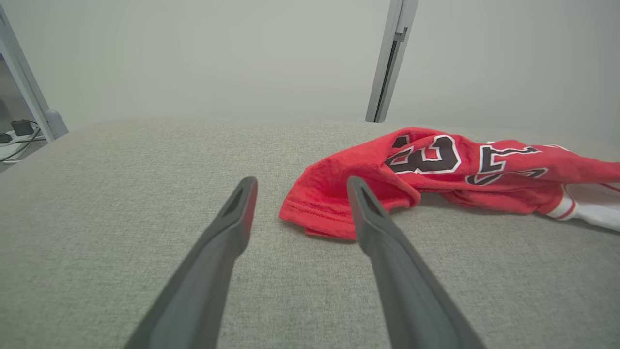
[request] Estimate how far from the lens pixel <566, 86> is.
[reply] 0.674 metres
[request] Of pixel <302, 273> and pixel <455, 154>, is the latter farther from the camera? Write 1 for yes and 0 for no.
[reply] 1
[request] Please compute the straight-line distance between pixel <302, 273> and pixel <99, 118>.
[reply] 0.872 metres
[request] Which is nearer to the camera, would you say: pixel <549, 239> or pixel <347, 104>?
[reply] pixel <549, 239>
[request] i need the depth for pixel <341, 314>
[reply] 0.157 metres
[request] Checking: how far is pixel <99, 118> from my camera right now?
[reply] 0.713 metres
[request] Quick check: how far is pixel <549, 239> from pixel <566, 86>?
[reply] 0.790 metres
